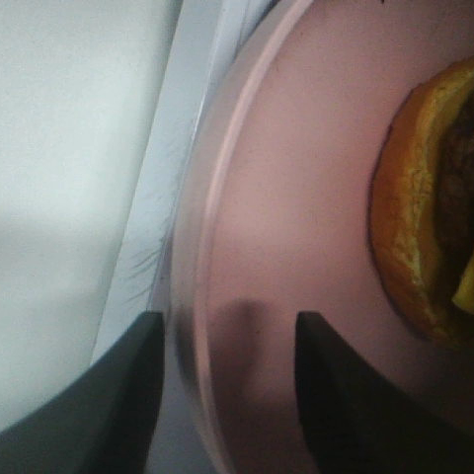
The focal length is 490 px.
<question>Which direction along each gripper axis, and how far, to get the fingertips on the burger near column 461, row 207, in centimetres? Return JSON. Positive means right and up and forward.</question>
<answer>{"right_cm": 7.2, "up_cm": 2.0, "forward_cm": 4.2}</answer>
